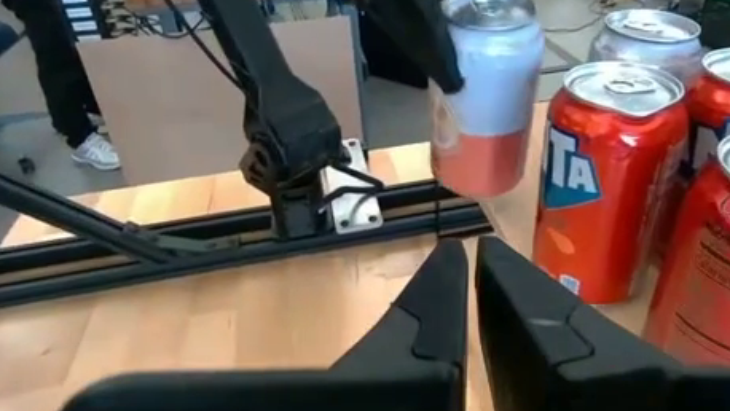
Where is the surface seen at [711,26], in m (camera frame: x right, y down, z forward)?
(2.085, -1.077, 2.860)

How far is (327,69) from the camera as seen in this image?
5.751 ft

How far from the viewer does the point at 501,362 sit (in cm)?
8.4

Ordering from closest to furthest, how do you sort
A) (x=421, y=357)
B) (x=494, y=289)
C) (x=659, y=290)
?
(x=421, y=357) → (x=494, y=289) → (x=659, y=290)

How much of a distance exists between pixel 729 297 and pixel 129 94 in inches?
77.74

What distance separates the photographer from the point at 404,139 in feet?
7.72

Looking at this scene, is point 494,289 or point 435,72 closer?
point 494,289

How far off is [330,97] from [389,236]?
1.30m

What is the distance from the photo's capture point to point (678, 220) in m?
0.20

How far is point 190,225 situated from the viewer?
595mm

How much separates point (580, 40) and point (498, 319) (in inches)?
132.66

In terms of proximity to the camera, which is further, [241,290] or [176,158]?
[176,158]

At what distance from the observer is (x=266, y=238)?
0.57 meters

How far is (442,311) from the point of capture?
0.07 m

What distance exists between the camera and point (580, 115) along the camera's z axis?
229mm

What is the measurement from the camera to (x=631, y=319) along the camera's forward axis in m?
0.26

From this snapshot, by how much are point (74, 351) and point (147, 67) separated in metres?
1.52

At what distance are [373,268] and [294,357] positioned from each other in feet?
0.41

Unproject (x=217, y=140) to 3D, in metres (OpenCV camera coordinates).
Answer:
(-0.539, -0.240, 1.955)

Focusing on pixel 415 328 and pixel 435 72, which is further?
pixel 435 72

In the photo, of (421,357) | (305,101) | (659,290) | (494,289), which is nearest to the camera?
(421,357)

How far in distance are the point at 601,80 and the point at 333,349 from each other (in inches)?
12.72

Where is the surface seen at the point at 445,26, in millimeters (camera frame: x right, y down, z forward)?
(43, -94, 265)
